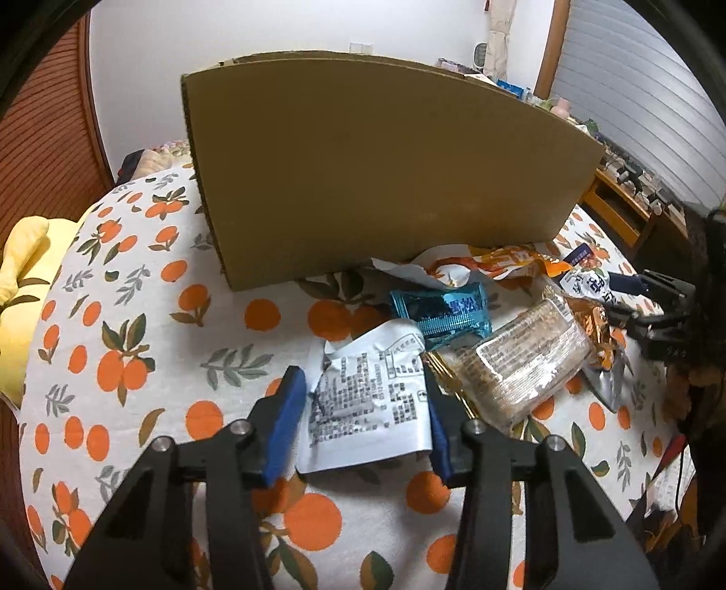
point x=311, y=70 or point x=498, y=155 nearer camera: Point x=311, y=70
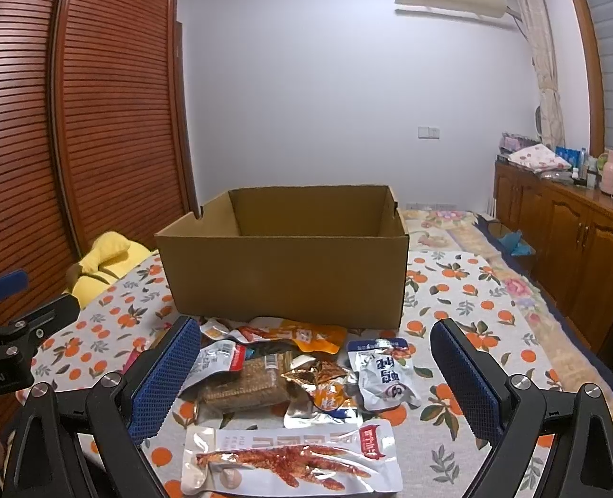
point x=463, y=350 or point x=520, y=68 nearer camera: Point x=463, y=350
